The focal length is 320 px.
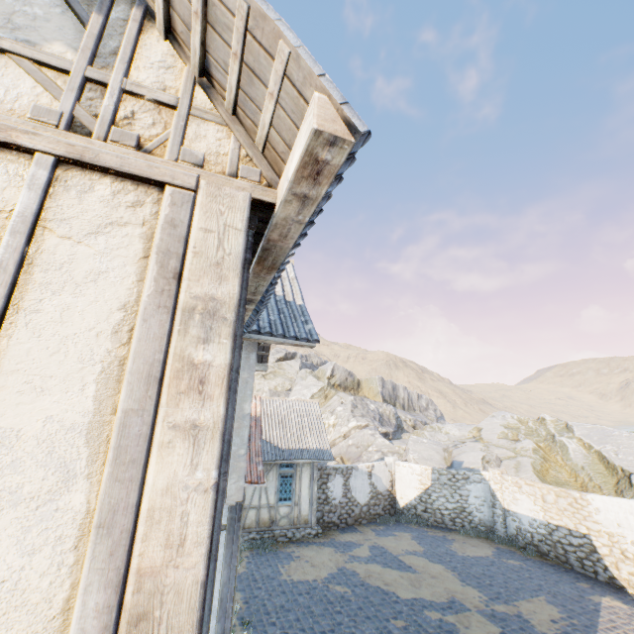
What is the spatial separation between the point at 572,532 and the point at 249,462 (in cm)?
1368

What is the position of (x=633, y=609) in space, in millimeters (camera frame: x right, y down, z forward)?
(10172, 9408, 10188)

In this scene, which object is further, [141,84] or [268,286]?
[268,286]

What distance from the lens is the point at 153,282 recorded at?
5.89 feet

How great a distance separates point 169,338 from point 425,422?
1617 inches

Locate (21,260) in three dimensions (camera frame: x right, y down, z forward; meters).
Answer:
(-1.49, -0.29, 1.60)

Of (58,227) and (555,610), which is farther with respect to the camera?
(555,610)

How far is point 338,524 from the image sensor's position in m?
16.5

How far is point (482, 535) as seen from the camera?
16078mm

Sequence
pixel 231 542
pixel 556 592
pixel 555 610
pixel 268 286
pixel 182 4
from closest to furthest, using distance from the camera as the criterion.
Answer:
pixel 182 4 → pixel 268 286 → pixel 231 542 → pixel 555 610 → pixel 556 592

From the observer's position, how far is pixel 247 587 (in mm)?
10523

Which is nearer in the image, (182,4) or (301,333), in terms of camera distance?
(182,4)

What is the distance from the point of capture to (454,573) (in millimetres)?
12156

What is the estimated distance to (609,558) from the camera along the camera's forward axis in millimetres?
11914

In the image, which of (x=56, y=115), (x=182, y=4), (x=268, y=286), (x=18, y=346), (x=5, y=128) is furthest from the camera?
(x=268, y=286)

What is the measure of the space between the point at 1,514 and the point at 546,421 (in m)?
30.0

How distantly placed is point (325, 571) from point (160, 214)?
46.9 ft

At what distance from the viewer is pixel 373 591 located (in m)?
10.6

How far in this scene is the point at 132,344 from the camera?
5.53ft

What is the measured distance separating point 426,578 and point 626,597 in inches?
262

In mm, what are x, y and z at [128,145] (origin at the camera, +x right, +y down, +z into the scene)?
(-1227, -1117, 2061)

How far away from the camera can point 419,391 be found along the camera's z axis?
79188 mm

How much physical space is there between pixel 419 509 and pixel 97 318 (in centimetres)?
2119
